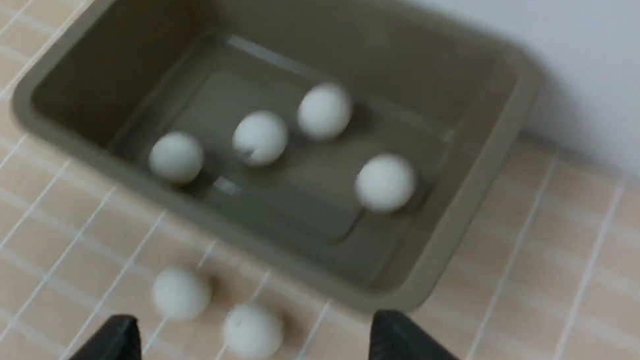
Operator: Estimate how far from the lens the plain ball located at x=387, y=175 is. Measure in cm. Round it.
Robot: 42 centimeters.
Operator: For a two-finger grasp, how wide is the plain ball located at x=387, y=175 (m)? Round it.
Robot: 0.04 meters.
